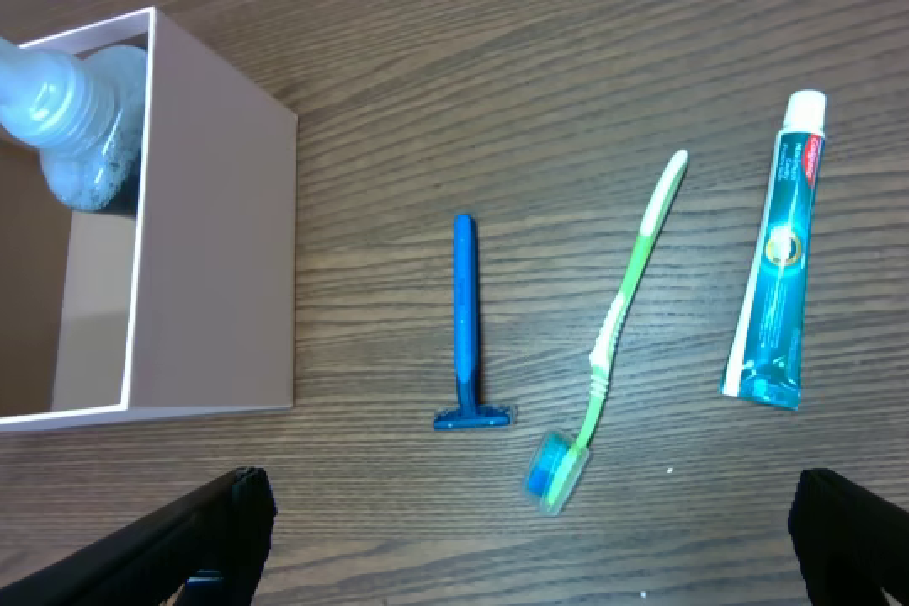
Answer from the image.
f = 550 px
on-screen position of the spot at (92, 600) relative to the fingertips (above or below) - Below.
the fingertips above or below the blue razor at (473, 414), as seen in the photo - Below.
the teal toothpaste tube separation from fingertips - 0.182 m.
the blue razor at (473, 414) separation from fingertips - 0.181 m.
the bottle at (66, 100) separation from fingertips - 0.257 m.
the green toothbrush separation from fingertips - 0.169 m.
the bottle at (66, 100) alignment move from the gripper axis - Left 0.190 m; up 0.054 m.
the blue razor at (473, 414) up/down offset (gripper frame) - Down 0.094 m.
